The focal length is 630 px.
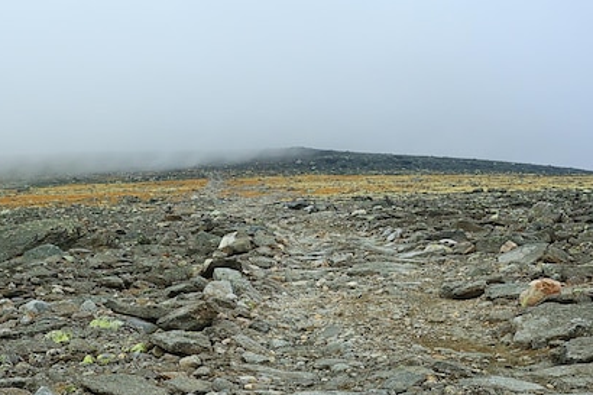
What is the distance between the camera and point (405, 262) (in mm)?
16567

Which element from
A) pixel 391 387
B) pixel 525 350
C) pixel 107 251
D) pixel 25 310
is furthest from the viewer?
pixel 107 251

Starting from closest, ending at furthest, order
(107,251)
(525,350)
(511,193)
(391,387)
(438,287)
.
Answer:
(391,387)
(525,350)
(438,287)
(107,251)
(511,193)

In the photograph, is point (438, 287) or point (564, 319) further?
point (438, 287)

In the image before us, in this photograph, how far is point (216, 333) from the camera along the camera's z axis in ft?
31.5

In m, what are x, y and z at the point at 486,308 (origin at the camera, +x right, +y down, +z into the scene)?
(3.28, 1.93, 11.14)

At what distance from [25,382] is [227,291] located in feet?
18.9

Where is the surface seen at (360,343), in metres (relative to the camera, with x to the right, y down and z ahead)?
(0.97, 2.22, 9.66)

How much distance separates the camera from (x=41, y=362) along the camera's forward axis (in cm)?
784

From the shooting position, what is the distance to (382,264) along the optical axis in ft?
53.3

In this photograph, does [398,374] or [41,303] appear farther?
[41,303]

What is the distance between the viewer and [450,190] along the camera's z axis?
52.5 meters

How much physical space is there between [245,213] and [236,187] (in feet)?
107

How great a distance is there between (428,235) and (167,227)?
9.98 metres

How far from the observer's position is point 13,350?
8268 mm

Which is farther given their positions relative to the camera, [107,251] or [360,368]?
[107,251]

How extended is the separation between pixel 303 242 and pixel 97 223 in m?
8.99

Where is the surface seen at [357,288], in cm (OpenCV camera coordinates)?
(134, 200, 1396)

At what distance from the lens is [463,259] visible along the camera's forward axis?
15.7 meters

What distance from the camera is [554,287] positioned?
422 inches

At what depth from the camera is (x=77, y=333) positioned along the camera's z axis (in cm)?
920

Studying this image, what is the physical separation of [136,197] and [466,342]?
41855 mm

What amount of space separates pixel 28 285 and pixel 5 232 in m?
6.50
